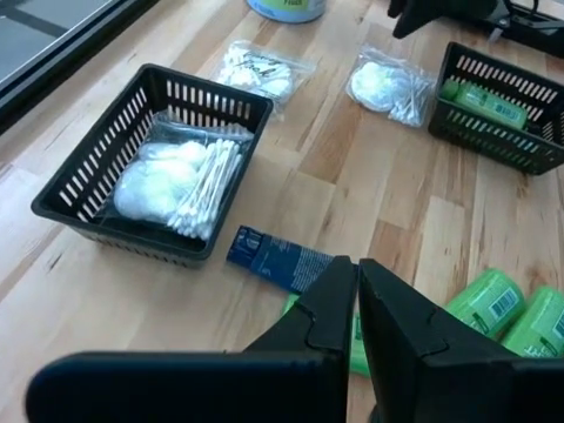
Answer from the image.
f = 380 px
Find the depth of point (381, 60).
I'd say 46.5 centimetres.

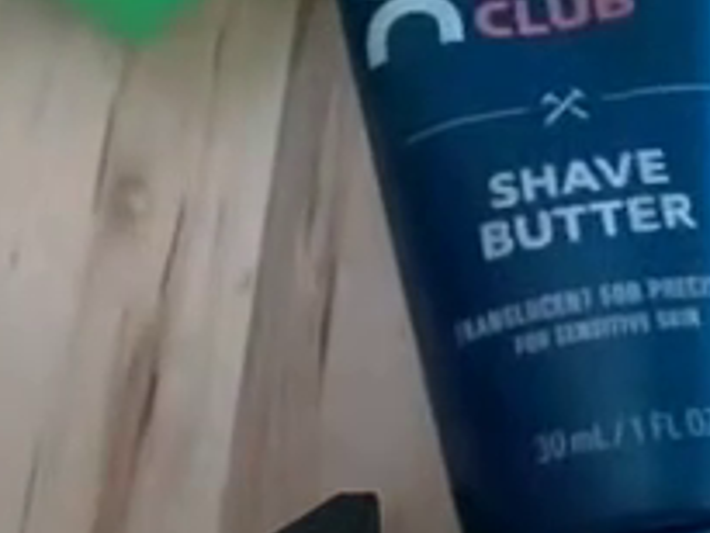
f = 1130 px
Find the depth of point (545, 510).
I'd say 9.0 centimetres.

